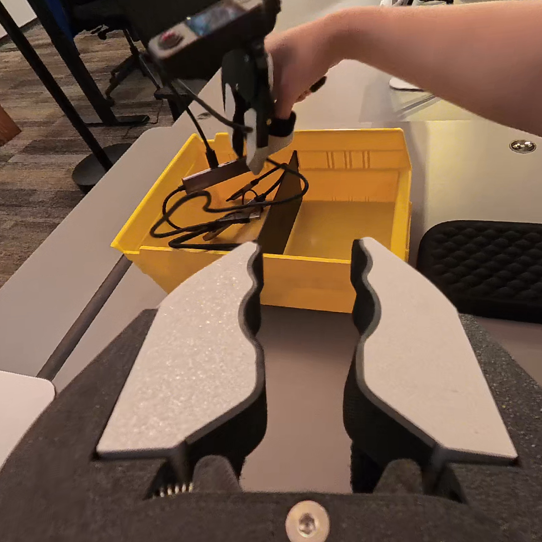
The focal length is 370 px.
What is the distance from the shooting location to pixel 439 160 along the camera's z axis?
0.522 meters

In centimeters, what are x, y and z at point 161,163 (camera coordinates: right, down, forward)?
(-19.0, -19.5, 68.6)

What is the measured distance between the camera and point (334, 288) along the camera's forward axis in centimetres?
35.1

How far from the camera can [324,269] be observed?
327 mm

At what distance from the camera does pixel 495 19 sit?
25.9 centimetres

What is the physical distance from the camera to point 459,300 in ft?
1.159

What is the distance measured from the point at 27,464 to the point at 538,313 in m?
0.397

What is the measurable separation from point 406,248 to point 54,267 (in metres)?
0.487

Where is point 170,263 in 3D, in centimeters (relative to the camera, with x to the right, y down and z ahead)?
(-10.0, -0.9, 39.4)

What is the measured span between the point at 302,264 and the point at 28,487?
0.915 ft

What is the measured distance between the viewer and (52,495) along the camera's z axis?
60 millimetres

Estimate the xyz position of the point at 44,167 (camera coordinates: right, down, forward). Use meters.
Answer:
(-1.333, -0.628, 2.373)

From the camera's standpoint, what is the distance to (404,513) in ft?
0.161

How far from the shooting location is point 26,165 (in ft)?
8.004

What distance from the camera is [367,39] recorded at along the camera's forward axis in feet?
1.078
